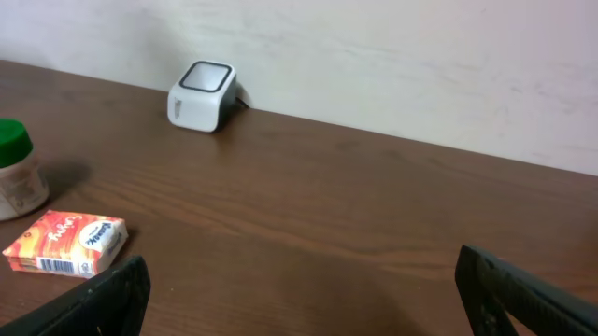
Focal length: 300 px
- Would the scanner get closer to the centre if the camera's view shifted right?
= no
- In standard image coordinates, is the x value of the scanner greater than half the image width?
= no
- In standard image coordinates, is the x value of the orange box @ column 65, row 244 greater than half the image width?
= no
